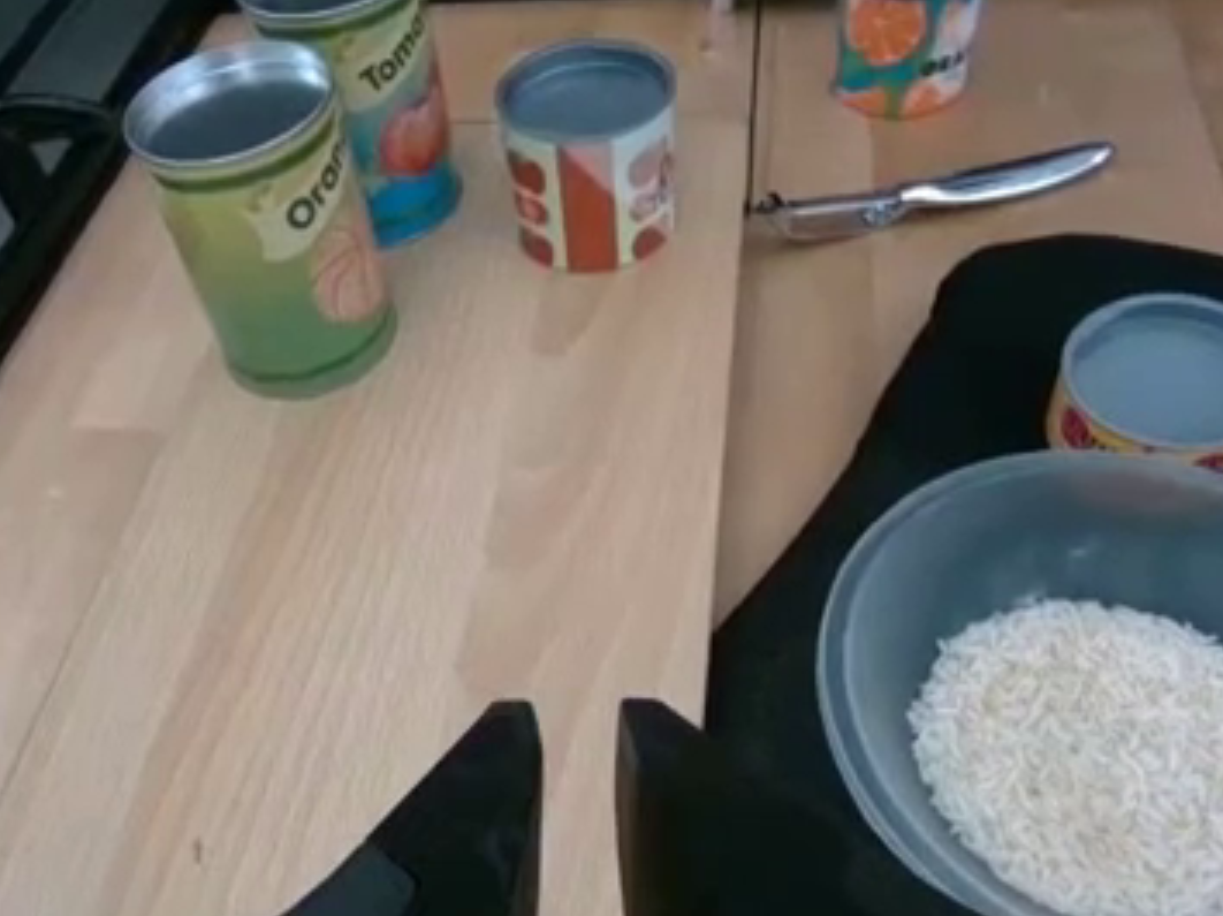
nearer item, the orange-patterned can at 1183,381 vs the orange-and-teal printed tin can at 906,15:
The orange-patterned can.
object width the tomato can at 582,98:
59mm.
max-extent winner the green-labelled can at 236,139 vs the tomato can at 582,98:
The green-labelled can.
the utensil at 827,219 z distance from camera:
474mm.
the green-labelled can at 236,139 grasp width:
63mm.
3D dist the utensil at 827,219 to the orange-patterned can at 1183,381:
170mm.
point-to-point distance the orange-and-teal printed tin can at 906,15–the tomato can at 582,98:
210mm.
